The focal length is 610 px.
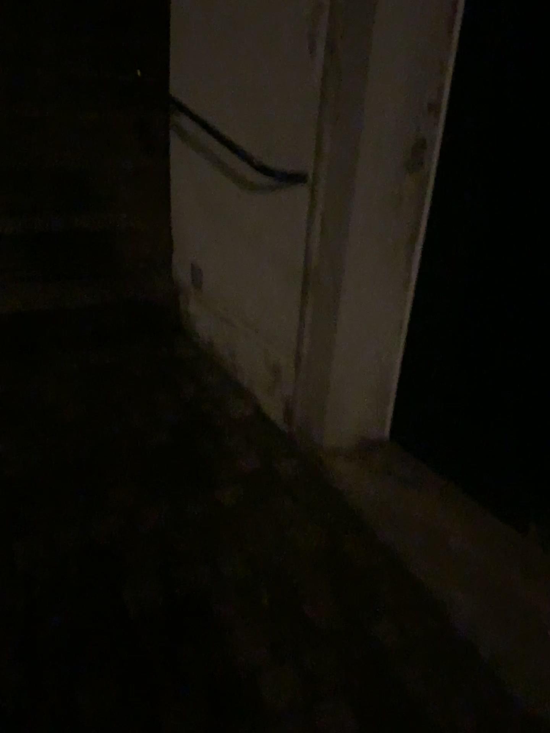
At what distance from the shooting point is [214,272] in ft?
7.01

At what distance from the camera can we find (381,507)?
5.17 feet

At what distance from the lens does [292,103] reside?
1.60m

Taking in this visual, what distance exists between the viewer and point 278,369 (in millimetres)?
1870

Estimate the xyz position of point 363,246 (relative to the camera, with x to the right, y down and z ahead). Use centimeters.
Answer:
(22, -27, 148)

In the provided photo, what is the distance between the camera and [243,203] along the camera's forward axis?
1898 millimetres

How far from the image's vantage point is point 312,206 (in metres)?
1.58

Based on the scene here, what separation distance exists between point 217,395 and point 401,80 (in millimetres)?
1145

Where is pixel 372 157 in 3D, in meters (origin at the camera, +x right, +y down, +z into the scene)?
(0.22, -0.46, 1.39)

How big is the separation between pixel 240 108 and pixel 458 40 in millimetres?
686

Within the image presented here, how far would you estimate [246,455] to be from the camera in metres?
1.84

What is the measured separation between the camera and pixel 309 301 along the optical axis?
5.47ft

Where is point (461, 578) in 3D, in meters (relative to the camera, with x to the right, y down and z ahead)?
(0.41, 0.49, 1.36)

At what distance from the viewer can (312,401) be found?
1722mm
